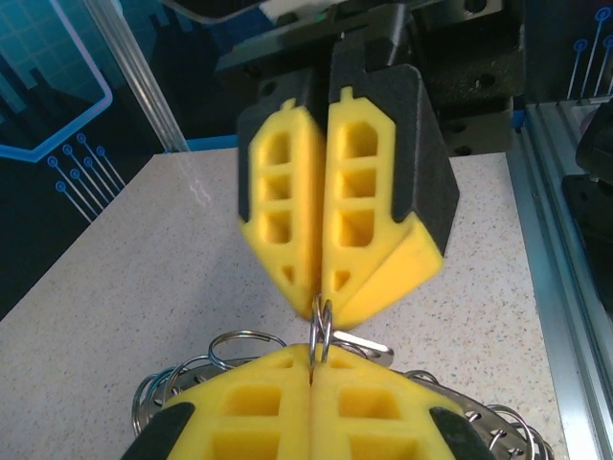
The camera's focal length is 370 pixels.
Camera distance of point (x=508, y=27) in m? Answer in a sentence.

Measured from the camera, point (x=508, y=27) is 0.108 m away.

Find the distance between point (x=144, y=310) and the camera. [m] Answer in a sentence.

Seen from the camera, point (x=144, y=310) lies at a depth of 0.491 m.

For point (x=86, y=283) and point (x=391, y=268), how much farther from the camera is the first in m? Answer in a sentence.

The range offset of point (x=86, y=283) beyond point (x=391, y=268) is 0.469 m.

Give the depth of point (x=319, y=52) relative to the camera. [m] Answer in a sentence.

From the viewpoint of this photo, point (x=319, y=52) is 0.115 m away.

How far back from the lens is point (x=89, y=194) in m? Answer in a sentence.

In camera coordinates, point (x=89, y=194) has a depth of 0.688 m.

What depth would a depth sensor at the camera report for point (x=127, y=86) in m? Answer in a sentence.

Measured from the camera, point (x=127, y=86) is 0.766 m away.

